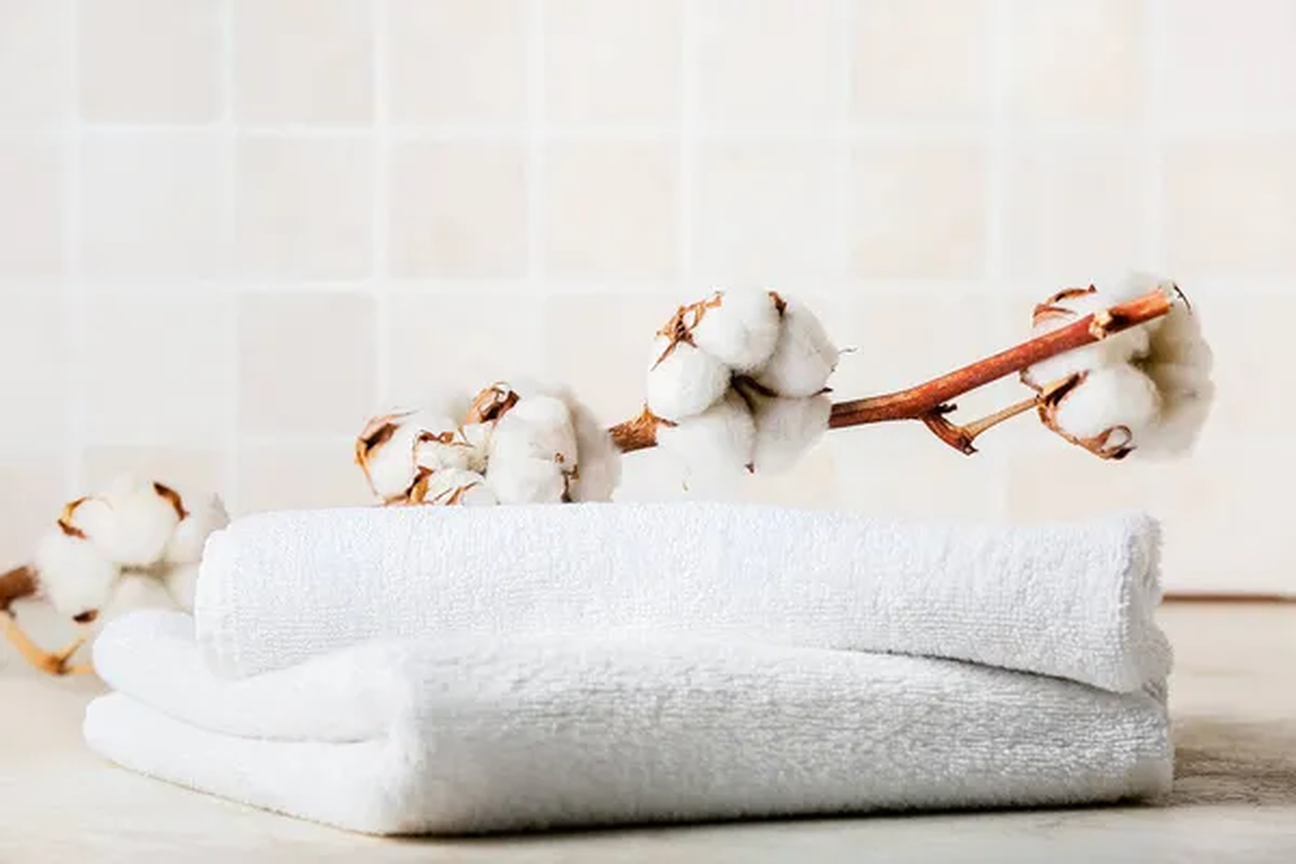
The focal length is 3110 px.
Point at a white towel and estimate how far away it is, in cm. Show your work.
Location: (612, 733)
Opposite edges: (85, 724), (1165, 741)
Size in the image = √((1165 - 85)² + (741 - 724)²) = 1080 px
Physical size ≈ 28.9 cm
Distance = focal length × physical size / size in the image = 3110 × 28.9 / 1080 = 83.2 cm
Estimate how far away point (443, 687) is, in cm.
80.1
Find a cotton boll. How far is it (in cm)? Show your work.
Location: (1178, 383)
Opposite edges: (1173, 454), (1184, 307)
Size in the image = √((1184 - 1173)² + (454 - 307)²) = 147 px
Physical size ≈ 4.6 cm
Distance = focal length × physical size / size in the image = 3110 × 4.6 / 147 = 97.3 cm
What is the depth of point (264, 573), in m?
0.86
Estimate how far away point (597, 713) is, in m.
0.81
